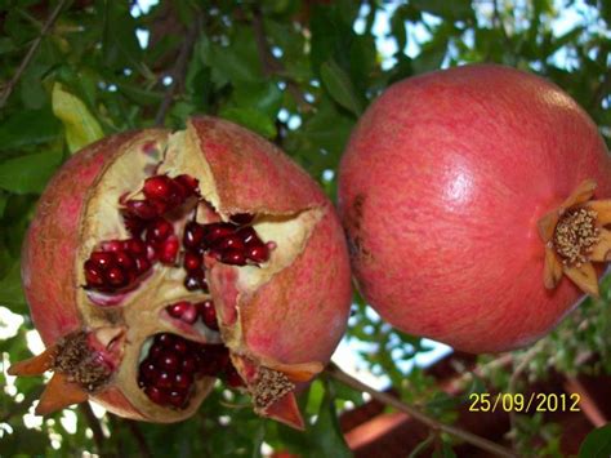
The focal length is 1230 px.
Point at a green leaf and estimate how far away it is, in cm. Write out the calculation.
Pixel: (75, 119)
Edge pixels: (54, 84), (89, 142)
Size in the image = sqrt((89 - 54)^2 + (142 - 84)^2) = 68 px
True size ≈ 2.2 cm
Depth = focal length * true size / size in the image = 1230 * 2.2 / 68 = 39.8 cm
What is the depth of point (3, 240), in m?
0.464
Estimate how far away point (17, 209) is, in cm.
46.9
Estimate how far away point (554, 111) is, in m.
0.369
